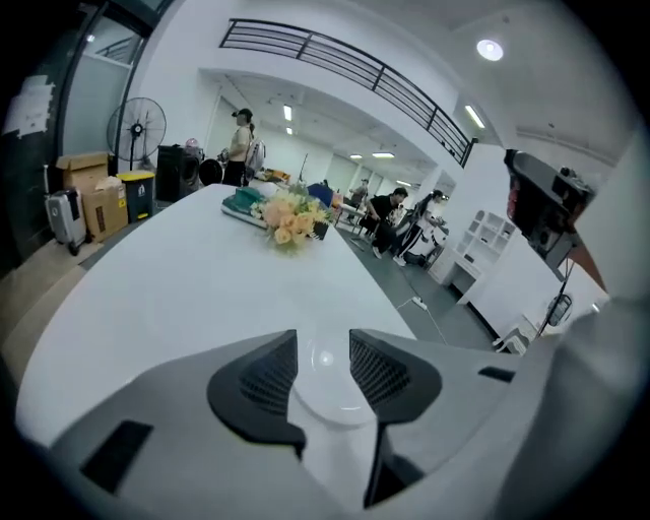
> What is the distance between the camera and pixel column 305, row 353 (meters)? Tell me briefly.
0.18m.
> Checking: how far is pixel column 280, row 228 from my camera right now (meters)? Answer in a sentence.
Its depth is about 0.32m.
> Verify: pixel column 419, row 248 has smaller depth from the camera than pixel column 311, row 223.
no
> Estimate the real-world distance between pixel column 305, row 353 and pixel column 426, row 313. I need it in meters. Tell me briefly.
About 2.15m apart.
> Using depth, how far is pixel column 311, row 223 from pixel column 456, row 274 (meters)? Tell me briefly.
Estimated: 3.99m.
> How much more depth does pixel column 313, row 165 have than pixel column 456, row 274 (meters)? Answer in a sentence.
That's about 2.41m.
